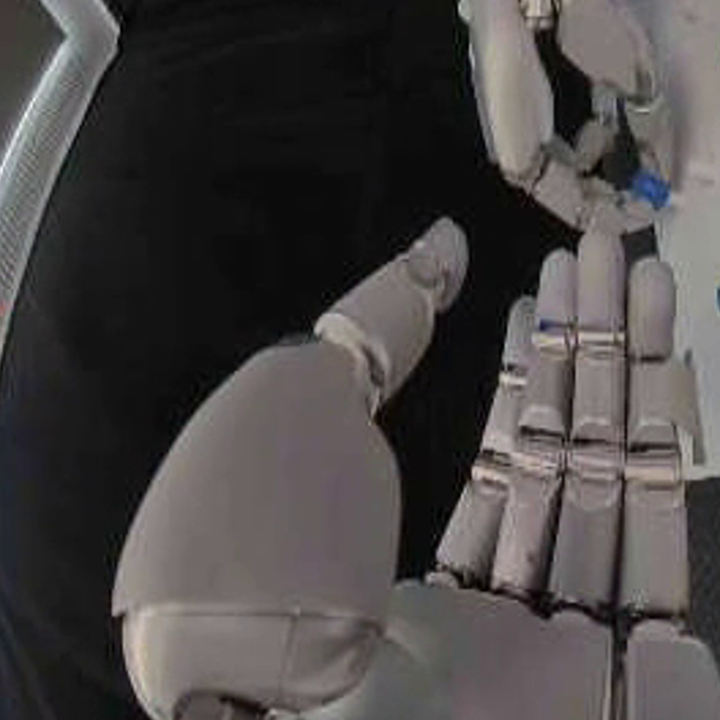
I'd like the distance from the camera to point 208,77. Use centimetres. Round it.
About 102 centimetres.
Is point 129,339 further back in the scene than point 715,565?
Yes.
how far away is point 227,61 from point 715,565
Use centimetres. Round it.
About 139 centimetres.
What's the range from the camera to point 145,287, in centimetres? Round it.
About 83 centimetres.
